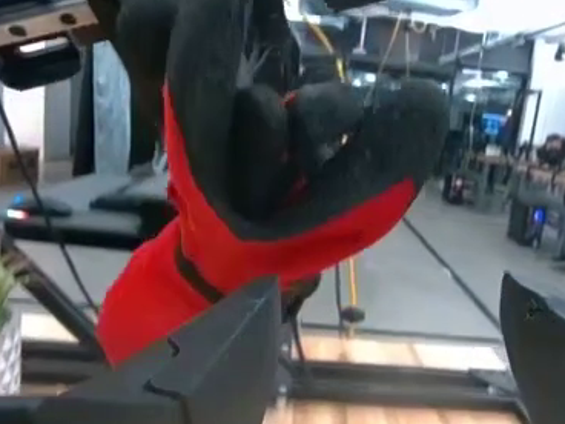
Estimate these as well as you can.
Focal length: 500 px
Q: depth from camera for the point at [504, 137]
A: 211.4 in
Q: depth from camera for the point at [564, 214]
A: 175.8 in
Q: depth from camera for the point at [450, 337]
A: 109.0 in
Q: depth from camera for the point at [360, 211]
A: 5.9 in
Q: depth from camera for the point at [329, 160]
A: 6.1 in
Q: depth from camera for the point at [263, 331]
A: 3.4 in
